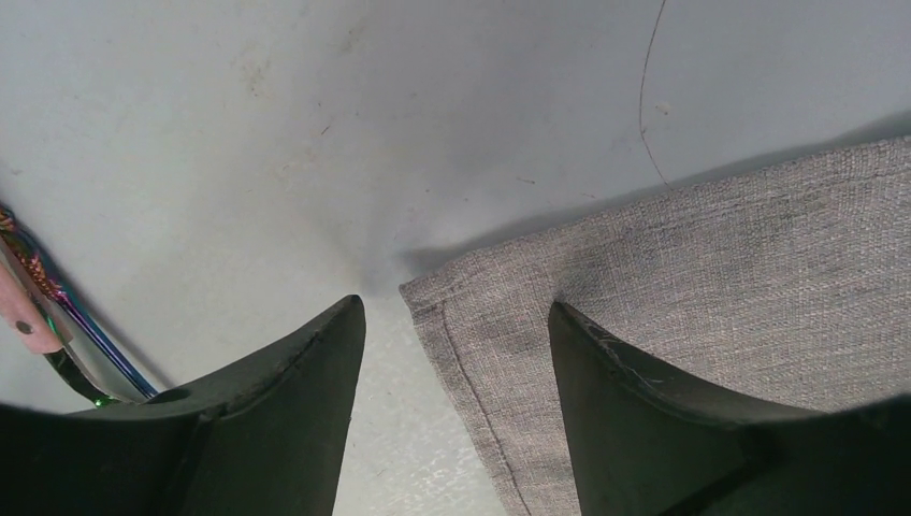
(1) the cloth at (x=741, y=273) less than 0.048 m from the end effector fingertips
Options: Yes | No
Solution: No
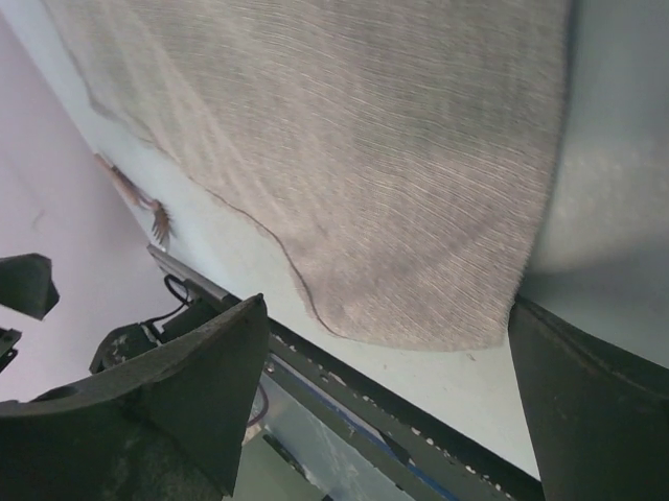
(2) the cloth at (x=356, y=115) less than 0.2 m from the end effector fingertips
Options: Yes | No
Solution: Yes
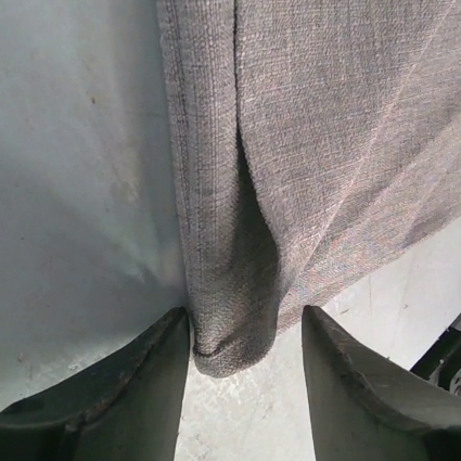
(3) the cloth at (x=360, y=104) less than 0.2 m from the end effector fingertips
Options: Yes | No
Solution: Yes
